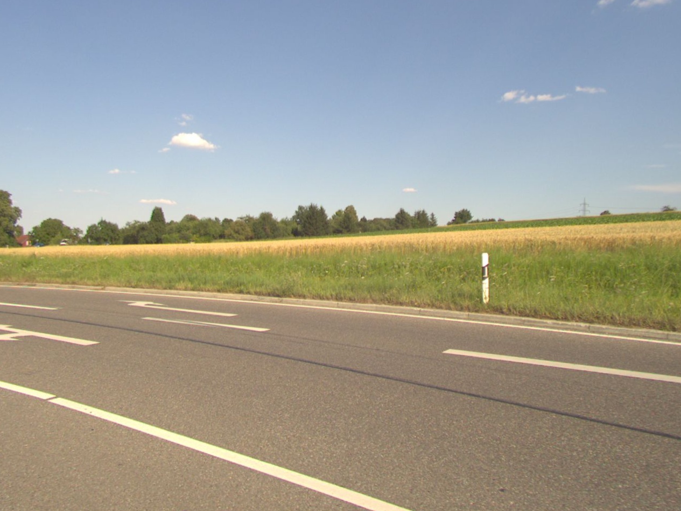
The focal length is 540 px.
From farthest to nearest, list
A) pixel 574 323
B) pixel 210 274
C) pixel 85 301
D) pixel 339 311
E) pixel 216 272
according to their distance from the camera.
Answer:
pixel 216 272, pixel 210 274, pixel 85 301, pixel 339 311, pixel 574 323

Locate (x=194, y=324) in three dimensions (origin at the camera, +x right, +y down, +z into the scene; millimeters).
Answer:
(-2641, 1215, 9565)

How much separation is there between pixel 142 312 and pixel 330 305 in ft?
13.3

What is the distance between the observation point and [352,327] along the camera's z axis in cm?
899

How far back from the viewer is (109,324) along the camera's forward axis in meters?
9.68

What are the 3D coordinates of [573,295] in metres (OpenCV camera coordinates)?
(4.00, 0.67, 9.56)

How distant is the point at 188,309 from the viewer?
12.0 metres

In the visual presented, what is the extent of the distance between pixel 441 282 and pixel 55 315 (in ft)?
28.1

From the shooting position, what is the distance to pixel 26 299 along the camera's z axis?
48.9 feet

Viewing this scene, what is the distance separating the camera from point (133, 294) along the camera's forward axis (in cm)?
1567

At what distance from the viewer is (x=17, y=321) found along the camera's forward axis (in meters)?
10.4

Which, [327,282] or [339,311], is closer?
[339,311]

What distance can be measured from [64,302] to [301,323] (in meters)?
8.08

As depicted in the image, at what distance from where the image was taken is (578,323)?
8.36 m

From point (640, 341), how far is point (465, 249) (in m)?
12.6

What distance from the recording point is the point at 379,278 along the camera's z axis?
48.0ft

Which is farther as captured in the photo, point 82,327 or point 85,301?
point 85,301

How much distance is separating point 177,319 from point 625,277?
356 inches

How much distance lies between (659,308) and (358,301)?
17.7ft

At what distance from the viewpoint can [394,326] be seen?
8937 millimetres

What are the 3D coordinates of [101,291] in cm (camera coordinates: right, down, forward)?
(-753, 110, 1651)

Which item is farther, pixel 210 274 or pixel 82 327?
pixel 210 274

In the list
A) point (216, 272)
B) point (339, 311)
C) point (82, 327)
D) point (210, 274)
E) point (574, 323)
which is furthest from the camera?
point (216, 272)
